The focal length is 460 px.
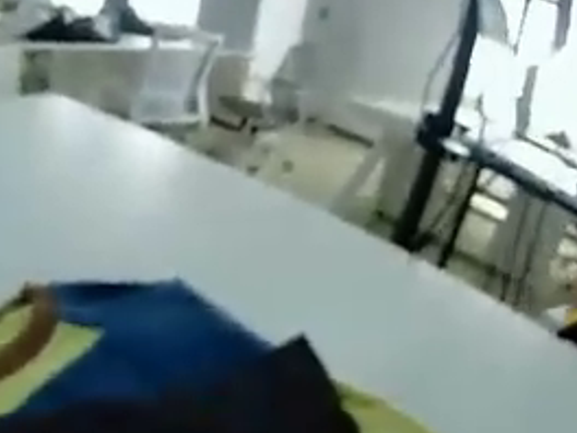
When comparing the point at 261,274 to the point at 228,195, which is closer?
the point at 261,274

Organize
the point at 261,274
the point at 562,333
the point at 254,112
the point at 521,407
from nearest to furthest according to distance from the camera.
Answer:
the point at 562,333 → the point at 521,407 → the point at 261,274 → the point at 254,112

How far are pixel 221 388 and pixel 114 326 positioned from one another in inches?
3.46

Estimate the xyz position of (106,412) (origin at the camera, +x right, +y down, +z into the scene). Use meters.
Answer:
(-0.098, 0.107, 0.224)

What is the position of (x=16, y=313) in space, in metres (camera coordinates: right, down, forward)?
(-0.184, 0.064, 0.272)

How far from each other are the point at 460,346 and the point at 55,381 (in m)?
0.33

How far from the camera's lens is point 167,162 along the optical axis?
639mm

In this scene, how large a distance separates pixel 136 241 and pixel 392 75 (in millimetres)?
4421

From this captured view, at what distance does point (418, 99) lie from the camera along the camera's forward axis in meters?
4.34

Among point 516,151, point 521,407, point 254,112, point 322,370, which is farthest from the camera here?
point 254,112

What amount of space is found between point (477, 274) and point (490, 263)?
0.13 metres

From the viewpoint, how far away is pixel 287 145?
4.06 m

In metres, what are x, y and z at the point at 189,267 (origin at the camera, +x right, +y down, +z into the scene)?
(-0.086, 0.044, 0.396)

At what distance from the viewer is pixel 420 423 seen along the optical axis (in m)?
0.29

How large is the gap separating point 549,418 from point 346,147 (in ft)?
14.09

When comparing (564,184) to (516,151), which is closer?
(564,184)

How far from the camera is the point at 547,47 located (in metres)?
1.33

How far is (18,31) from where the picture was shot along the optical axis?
7.104ft

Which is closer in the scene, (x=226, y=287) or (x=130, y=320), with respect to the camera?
(x=130, y=320)

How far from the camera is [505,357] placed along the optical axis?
39.0 cm

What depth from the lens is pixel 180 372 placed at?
10.59 inches

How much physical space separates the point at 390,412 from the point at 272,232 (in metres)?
0.26

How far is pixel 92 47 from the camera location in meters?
2.25
